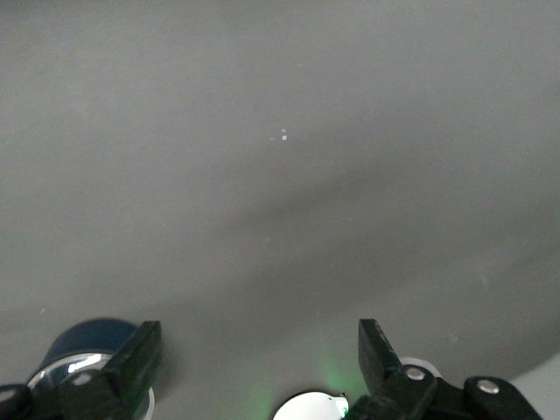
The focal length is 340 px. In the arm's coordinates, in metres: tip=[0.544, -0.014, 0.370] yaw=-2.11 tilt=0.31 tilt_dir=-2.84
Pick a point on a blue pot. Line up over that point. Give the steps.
Blue pot: pixel (88, 338)
Where the gripper would land: (218, 186)
Gap right in the picture ≈ -0.207 m
Gap up in the picture ≈ -0.204 m
Picture right, in the arm's axes = (cos(yaw), sin(yaw)) = (cos(-2.11), sin(-2.11)) = (-0.513, -0.858)
Picture up, in the arm's axes = (-sin(yaw), cos(yaw)) = (0.858, -0.513)
Move = gap right × picture right + gap up × picture up = -0.207 × (-0.513, -0.858) + (-0.204) × (0.858, -0.513) = (-0.069, 0.282) m
Target = tip + move = (0.544, -0.014) + (-0.069, 0.282) = (0.475, 0.268) m
Length of the move = √((-0.069)² + 0.282²) = 0.290 m
Lined up before the move (within 0.02 m)? 0.290 ≥ 0.02, so no
